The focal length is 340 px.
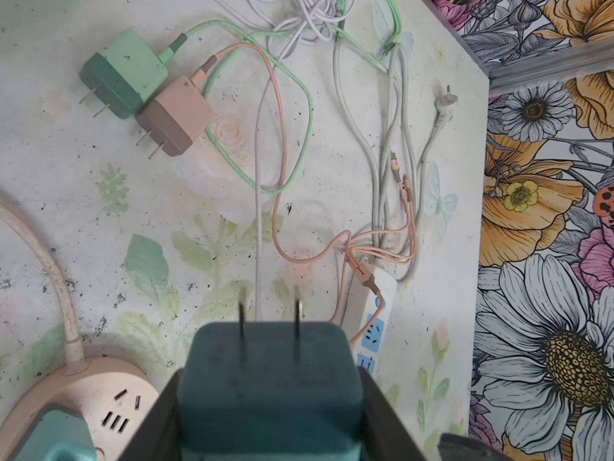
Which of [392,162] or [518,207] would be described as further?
[518,207]

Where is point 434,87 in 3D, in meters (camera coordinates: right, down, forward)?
(0.207, -0.222, 0.569)

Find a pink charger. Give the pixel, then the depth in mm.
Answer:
[173,115], 240 mm

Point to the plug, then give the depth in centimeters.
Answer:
(269, 365), 8.1 centimeters

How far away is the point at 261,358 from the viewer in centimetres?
8.2

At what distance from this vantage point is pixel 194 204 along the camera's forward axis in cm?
28.5

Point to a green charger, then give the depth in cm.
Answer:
(122, 73), 21.5 cm

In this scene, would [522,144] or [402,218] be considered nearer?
[402,218]

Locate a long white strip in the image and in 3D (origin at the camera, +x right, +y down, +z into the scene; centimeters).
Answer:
[374, 323], at (7.5, 9.8, 41.9)

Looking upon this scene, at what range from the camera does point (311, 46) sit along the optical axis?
14.69 inches

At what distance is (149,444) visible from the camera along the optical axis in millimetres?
69

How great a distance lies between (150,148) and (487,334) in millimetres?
721

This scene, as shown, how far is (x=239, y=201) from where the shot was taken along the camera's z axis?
0.32m

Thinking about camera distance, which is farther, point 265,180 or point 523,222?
point 523,222

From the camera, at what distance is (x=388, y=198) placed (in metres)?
0.48

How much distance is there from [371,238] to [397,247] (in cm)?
6.4

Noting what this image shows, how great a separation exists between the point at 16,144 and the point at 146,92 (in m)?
0.09

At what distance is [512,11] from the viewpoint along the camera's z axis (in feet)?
1.99

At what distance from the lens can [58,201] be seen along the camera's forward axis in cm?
21.6

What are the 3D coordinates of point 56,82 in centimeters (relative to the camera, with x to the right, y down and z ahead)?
(-17.1, -9.4, 20.9)

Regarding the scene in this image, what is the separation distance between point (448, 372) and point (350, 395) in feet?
1.97
